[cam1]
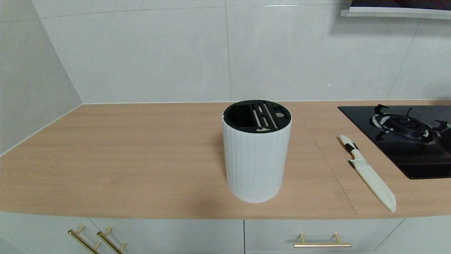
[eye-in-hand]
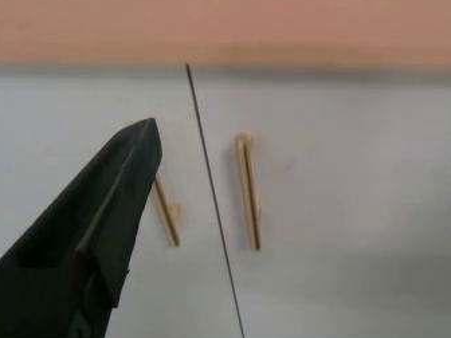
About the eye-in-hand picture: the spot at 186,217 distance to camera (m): 0.471
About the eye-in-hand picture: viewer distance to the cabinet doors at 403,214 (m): 0.416
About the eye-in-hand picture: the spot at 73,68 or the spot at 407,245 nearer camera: spot at 73,68
